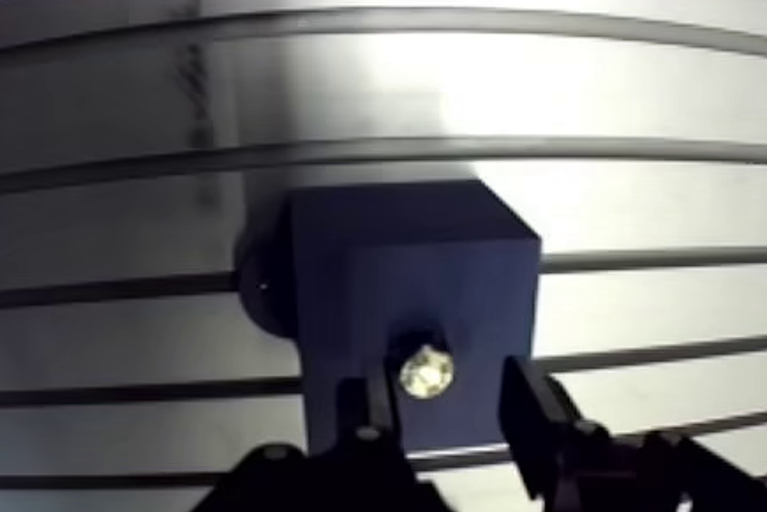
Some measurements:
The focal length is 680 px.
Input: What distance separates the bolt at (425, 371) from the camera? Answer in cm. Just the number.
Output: 20.2
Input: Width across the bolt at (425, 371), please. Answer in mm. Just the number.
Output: 17
